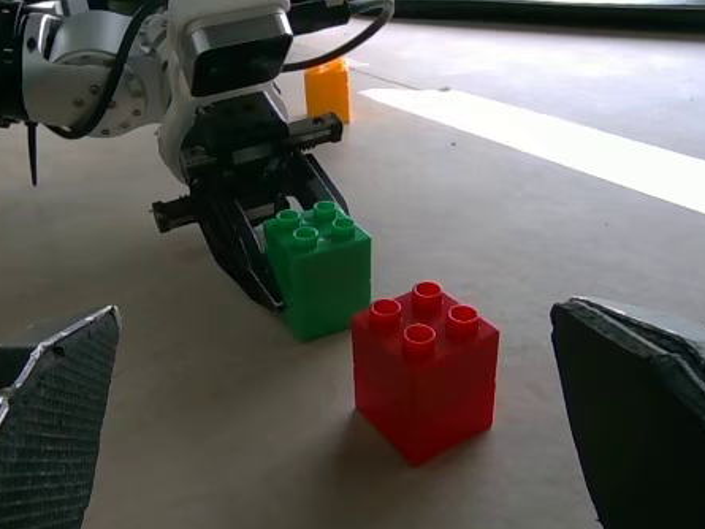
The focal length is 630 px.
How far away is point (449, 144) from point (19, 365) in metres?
0.355

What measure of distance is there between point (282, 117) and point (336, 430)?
0.148 meters

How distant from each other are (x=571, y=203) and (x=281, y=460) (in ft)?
0.676

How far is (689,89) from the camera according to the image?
1.532ft

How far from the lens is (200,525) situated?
172mm

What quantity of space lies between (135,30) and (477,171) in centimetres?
20.0

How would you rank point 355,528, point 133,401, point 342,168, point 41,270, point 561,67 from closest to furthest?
1. point 355,528
2. point 133,401
3. point 41,270
4. point 342,168
5. point 561,67

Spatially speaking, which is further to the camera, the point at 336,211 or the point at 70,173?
the point at 70,173

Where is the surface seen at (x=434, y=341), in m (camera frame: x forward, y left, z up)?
(0.174, -0.022, -0.021)

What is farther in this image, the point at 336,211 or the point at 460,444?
the point at 336,211

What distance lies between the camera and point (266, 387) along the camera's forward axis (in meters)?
0.220

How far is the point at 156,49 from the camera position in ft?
1.031

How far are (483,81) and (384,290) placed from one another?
31.0 cm

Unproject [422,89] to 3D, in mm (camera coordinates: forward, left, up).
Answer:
(508, -55, 140)

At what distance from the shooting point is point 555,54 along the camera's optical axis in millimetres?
576

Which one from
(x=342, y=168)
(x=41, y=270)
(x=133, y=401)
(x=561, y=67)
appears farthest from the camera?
(x=561, y=67)

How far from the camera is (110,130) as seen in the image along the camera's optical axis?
33.2 cm

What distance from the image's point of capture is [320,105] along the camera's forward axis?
442 millimetres

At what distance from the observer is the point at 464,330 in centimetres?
17.7

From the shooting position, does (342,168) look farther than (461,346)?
Yes

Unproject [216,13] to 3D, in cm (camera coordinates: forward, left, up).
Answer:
(23.8, 5.3, 9.8)

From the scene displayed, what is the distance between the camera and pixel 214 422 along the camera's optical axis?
0.675 feet

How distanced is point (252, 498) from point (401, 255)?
0.143m
